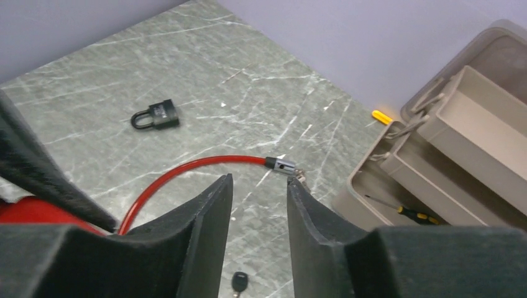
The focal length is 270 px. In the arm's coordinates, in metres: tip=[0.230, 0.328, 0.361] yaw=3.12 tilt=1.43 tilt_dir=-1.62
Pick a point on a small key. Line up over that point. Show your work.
Small key: at (240, 277)
Going straight down, the gripper lands at: (227, 270)
Error right in the image: about 0.022 m
Error up in the image: about -0.011 m
Image right, in the arm's axes = (cos(yaw), sin(yaw)) = (cos(3.12), sin(3.12)) = (-1.000, 0.022)
Image up, in the arm's axes = (-sin(yaw), cos(yaw)) = (-0.022, -1.000)
Move = error right * image right + error up * image up = 0.022 * (-1.000, 0.022) + (-0.011) * (-0.022, -1.000) = (-0.022, 0.011) m
Target = tip + move = (0.230, 0.328) + (-0.022, 0.011) = (0.208, 0.339) m
Length of the move = sqrt((-0.022)^2 + 0.011^2) = 0.025 m
Already lined up (within 0.02 m)? 0.025 >= 0.02, so no
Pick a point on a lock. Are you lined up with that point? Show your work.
Lock: at (161, 112)
Going straight down, the gripper lands at: (227, 270)
Error right in the image: about -0.155 m
Error up in the image: about 0.281 m
Image right, in the arm's axes = (cos(yaw), sin(yaw)) = (cos(3.12), sin(3.12)) = (-1.000, 0.022)
Image up, in the arm's axes = (-sin(yaw), cos(yaw)) = (-0.022, -1.000)
Move = error right * image right + error up * image up = -0.155 * (-1.000, 0.022) + 0.281 * (-0.022, -1.000) = (0.149, -0.284) m
Target = tip + move = (0.230, 0.328) + (0.149, -0.284) = (0.379, 0.044) m
Length of the move = sqrt(0.149^2 + (-0.284)^2) = 0.321 m
Lined up (within 0.02 m)? 0.321 >= 0.02, so no
